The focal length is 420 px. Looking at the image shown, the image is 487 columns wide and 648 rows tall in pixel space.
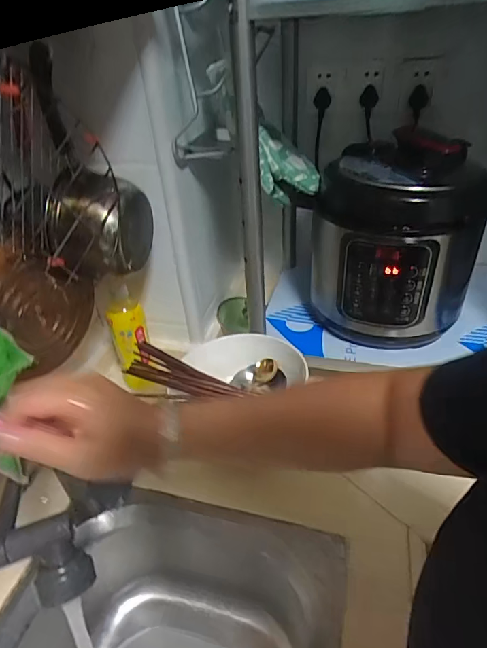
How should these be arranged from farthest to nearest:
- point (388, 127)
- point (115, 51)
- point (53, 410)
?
1. point (388, 127)
2. point (115, 51)
3. point (53, 410)

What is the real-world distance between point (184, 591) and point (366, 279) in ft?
1.92

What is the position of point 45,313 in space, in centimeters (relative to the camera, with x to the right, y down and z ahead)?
(-28.6, -1.5, 60.1)

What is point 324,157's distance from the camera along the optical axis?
1.02 m

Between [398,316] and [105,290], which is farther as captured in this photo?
[105,290]

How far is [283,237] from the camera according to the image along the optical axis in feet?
2.71

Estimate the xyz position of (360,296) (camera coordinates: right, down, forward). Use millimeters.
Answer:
(185, -43, 654)

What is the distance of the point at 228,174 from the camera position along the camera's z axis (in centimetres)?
72.6

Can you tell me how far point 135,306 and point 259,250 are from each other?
0.806ft

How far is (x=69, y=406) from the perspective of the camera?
27.3cm

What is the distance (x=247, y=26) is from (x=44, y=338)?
18.90 inches

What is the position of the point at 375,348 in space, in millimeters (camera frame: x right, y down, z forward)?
(235, 44, 740)

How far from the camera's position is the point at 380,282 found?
62.9cm

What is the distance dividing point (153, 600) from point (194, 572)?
8.1cm

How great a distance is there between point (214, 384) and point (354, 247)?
0.29 meters

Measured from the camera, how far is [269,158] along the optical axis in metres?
0.63

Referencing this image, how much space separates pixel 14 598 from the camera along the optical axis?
0.52 metres

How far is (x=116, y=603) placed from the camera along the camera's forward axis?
66.3cm

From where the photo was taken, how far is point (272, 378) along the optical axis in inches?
25.87

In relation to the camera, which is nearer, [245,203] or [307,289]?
[245,203]

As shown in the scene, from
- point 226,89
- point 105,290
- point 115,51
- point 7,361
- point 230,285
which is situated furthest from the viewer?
point 230,285

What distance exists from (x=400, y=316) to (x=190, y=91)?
45.9cm

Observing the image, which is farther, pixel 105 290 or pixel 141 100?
pixel 105 290
